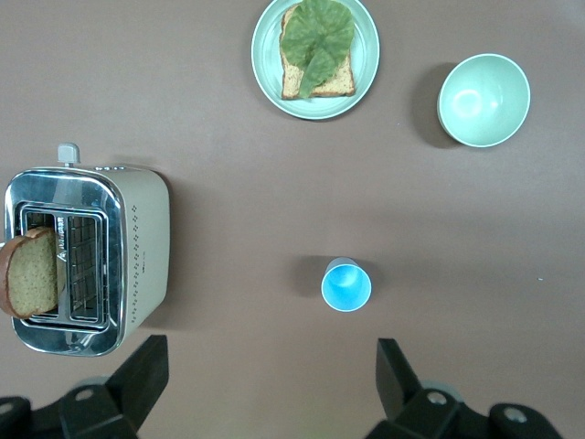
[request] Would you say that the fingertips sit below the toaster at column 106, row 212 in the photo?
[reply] Yes.
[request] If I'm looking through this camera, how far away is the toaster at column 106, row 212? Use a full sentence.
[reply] The range from the camera to the toaster is 43.8 centimeters.
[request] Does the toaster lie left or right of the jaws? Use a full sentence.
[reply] To bring the tool in line with the toaster, nudge it left.
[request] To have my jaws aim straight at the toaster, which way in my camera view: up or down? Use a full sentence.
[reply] In the camera picture, the jaws need to travel toward the toaster by going up.
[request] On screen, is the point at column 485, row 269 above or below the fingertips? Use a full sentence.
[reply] The point at column 485, row 269 appears above the fingertips in the picture.
